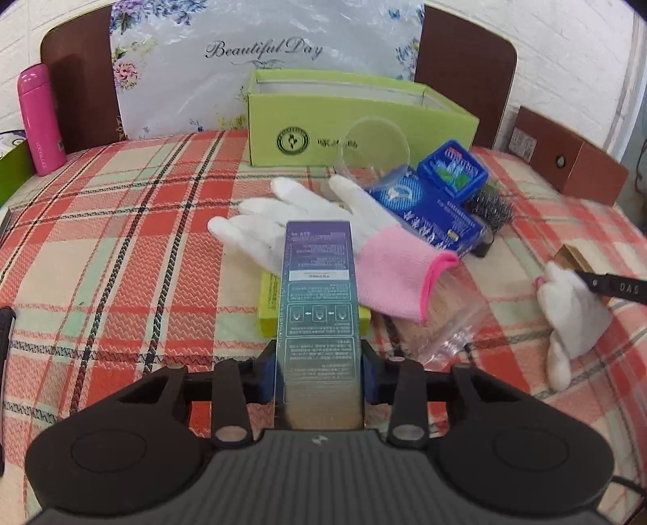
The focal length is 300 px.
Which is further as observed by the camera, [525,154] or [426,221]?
[525,154]

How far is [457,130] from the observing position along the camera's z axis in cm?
31.1

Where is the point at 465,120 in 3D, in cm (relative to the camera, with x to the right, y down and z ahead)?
(17.7, -18.6, 30.0)

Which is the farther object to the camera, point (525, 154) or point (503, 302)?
point (525, 154)

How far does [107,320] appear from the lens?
0.168 meters

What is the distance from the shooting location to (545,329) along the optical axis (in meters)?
0.200

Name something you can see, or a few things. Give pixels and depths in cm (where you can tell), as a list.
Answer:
- clear cup (376, 141)
- pink bottle (41, 117)
- open green box (356, 117): 29.1 cm
- white-and-pink glove (376, 250): 18.9 cm
- small yellow-green box (269, 307): 17.3 cm
- tall purple-and-teal carton (318, 291): 13.0 cm

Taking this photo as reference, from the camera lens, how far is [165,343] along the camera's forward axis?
6.54 inches

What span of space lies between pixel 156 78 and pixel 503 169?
572 mm

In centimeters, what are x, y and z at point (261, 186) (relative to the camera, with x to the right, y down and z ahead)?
(-5.9, -8.8, 29.3)

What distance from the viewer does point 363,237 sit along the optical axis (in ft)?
0.662

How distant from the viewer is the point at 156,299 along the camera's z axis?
18.8 cm

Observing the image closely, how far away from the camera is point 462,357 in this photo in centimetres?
17.7

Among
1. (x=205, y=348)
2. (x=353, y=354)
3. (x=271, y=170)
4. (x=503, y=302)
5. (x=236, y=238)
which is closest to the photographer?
(x=353, y=354)

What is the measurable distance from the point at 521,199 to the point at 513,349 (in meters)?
0.283

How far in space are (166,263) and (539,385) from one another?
297mm

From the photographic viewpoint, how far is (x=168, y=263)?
212 mm

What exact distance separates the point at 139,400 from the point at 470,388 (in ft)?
0.318
